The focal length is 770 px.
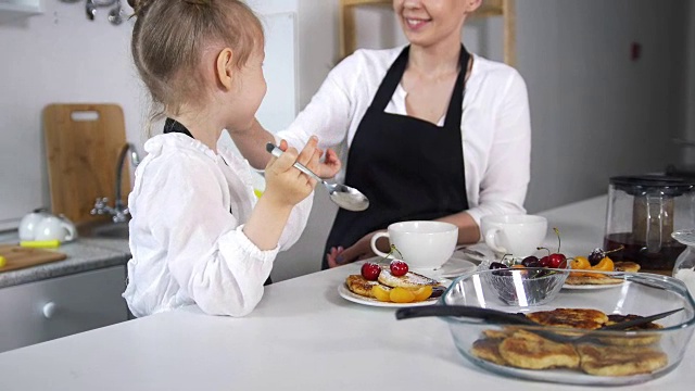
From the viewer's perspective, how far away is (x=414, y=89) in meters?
1.83

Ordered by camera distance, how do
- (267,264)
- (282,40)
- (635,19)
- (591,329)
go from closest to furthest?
(591,329) → (267,264) → (282,40) → (635,19)

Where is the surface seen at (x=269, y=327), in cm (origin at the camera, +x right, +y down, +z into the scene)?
(-9, 16, 94)

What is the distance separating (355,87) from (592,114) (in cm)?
262

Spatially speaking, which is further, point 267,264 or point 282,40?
point 282,40

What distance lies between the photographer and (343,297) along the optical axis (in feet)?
3.43

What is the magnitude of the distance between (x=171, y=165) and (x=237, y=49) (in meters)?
0.22

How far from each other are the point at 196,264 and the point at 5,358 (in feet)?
0.85

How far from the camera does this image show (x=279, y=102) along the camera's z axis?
2336 millimetres

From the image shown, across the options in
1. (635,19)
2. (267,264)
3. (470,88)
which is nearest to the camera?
(267,264)

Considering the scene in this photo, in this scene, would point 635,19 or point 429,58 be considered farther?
point 635,19

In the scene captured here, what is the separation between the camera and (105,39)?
8.02 feet

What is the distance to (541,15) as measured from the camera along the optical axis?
11.7 feet

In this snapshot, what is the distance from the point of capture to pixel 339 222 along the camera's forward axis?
73.9 inches

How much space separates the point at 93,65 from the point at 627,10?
317 centimetres

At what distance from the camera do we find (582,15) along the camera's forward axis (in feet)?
12.9

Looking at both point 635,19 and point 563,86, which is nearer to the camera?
point 563,86

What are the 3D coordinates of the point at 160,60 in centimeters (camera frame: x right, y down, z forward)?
(-28, -20, 115)

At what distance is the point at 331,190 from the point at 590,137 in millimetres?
3246

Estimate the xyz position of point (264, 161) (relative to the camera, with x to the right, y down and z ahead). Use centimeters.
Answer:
(-15, -6, 144)

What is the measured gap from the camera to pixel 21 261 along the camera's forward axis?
190 centimetres

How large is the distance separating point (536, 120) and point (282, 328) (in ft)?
9.36

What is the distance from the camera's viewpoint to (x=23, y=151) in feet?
7.51
